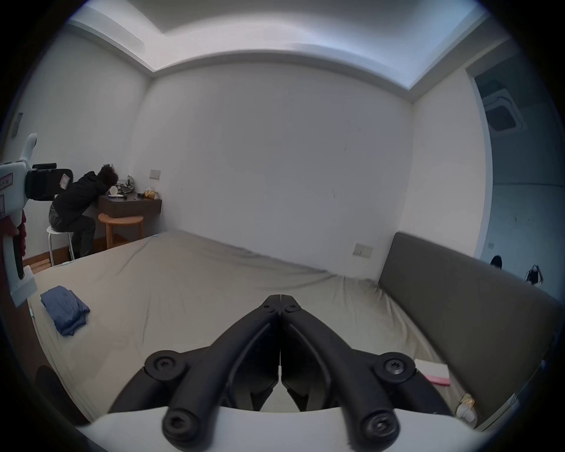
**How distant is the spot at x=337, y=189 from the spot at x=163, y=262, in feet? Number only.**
4.4

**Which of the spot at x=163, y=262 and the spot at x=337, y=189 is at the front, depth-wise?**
spot at x=163, y=262

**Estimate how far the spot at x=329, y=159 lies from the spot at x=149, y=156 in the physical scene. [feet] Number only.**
6.2

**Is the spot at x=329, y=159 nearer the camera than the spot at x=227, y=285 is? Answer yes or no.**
no

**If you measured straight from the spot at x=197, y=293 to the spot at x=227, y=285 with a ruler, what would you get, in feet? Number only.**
0.6

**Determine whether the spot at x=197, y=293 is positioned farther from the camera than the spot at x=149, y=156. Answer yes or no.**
no

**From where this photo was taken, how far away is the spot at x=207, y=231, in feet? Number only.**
4.7

